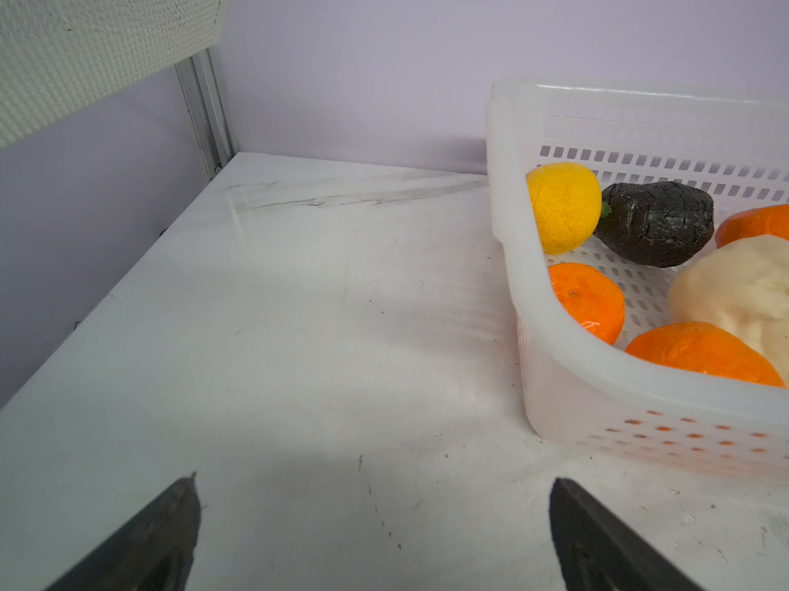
How much must you move, and which ways, to put your fingers on the basket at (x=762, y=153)? Answer in a sentence.
Relative to the gripper's fingertips, the basket is positioned 26.8 centimetres right, 6.5 centimetres up and 19.3 centimetres forward.

lateral offset of the orange fruit at (x=593, y=300) from the gripper fingers? Answer in a sentence.
With respect to the gripper tips, the lateral displacement of the orange fruit at (x=593, y=300) is 11.9 centimetres right.

How far forward must the end effector still travel before its fingertips come level with the orange fruit at (x=593, y=300)? Answer in a sentence.
The forward distance from the fingertips along the gripper's pointing direction to the orange fruit at (x=593, y=300) is 10.8 centimetres.

